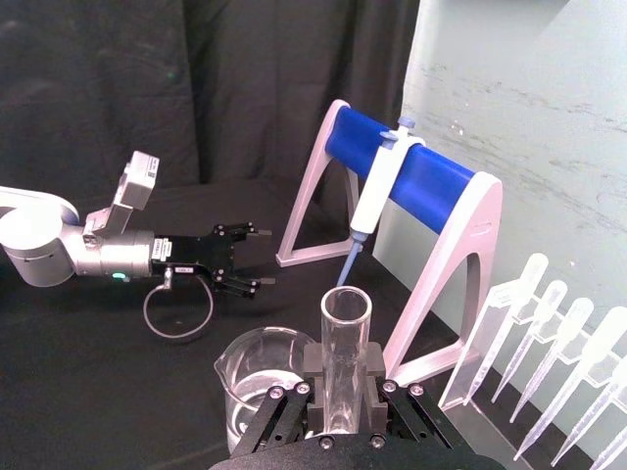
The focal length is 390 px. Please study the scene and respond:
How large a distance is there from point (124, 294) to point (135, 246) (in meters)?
0.155

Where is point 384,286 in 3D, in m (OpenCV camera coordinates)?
(0.120, 0.085, 0.644)

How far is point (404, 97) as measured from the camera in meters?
0.962

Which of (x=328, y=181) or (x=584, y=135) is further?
(x=328, y=181)

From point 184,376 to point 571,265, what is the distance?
2.187 feet

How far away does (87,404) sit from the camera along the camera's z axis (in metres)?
0.414

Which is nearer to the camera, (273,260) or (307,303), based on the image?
(307,303)

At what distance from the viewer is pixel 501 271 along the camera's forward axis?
0.815 meters

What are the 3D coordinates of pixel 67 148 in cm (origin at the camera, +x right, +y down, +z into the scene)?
(-47.0, -16.7, 73.1)

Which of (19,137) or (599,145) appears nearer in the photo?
(599,145)

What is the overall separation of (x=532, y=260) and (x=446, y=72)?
0.643 m

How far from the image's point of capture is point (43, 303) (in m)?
0.529

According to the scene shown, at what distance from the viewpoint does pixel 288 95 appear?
857mm

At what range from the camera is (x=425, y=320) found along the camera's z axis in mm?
582

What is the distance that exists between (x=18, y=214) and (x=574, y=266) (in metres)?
0.831

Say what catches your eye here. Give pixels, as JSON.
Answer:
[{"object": "tube", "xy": [343, 353]}]

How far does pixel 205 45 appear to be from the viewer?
74.5 cm

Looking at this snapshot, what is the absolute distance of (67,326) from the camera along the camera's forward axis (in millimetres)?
500
